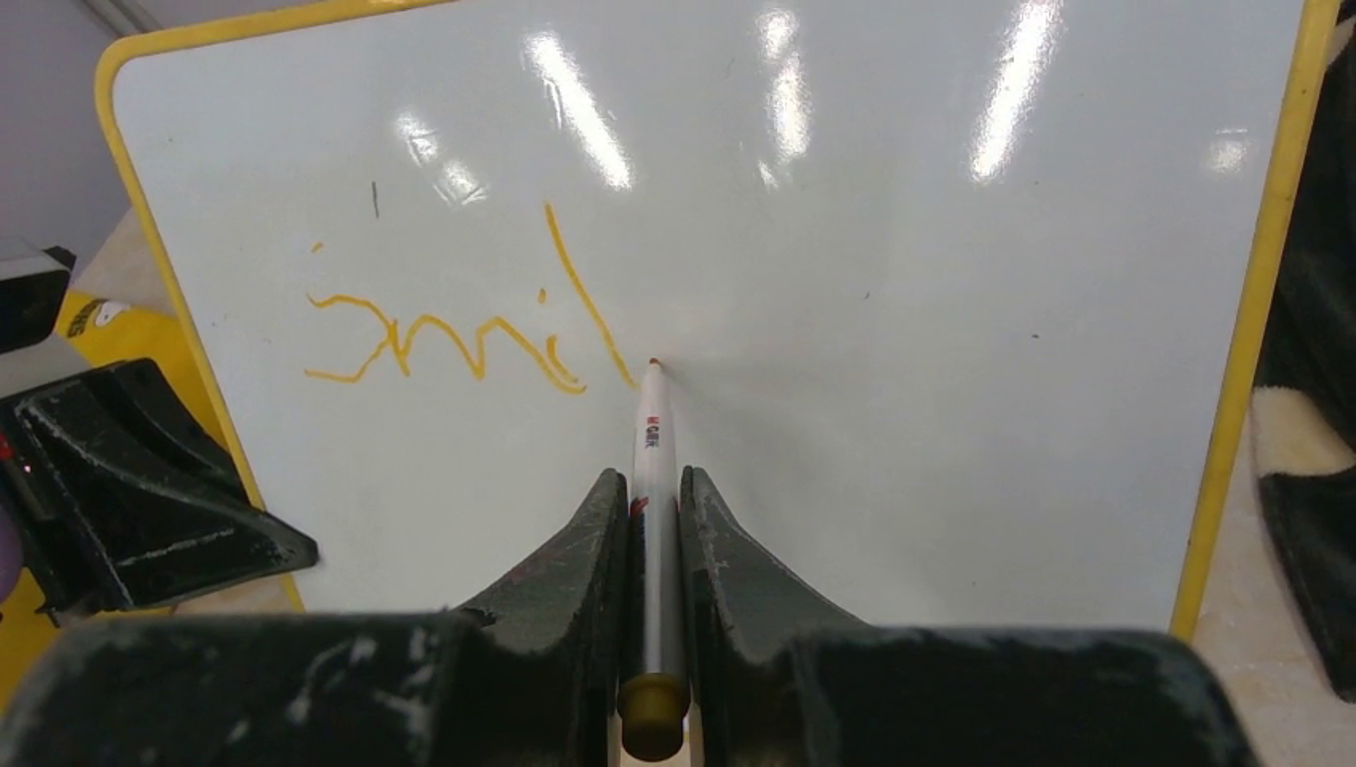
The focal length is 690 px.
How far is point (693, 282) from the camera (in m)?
0.20
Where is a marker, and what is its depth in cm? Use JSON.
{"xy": [651, 699], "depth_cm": 8.8}
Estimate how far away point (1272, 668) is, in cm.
27.3
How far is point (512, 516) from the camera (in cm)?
25.8
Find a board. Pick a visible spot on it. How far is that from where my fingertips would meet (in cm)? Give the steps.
Where the fingertips would meet: at (660, 483), depth ~ 14.9 cm
Board: at (888, 206), depth ~ 18.0 cm
Ahead = object depth - fingertip depth = 18.0 - 14.9 = 3.1 cm
Right of the fingertips ~ 5.9 cm
Down from the fingertips ~ -6.8 cm
Total distance = sqrt(ahead**2 + right**2 + down**2) = sqrt(3.1**2 + 5.9**2 + (-6.8)**2) = 9.5 cm
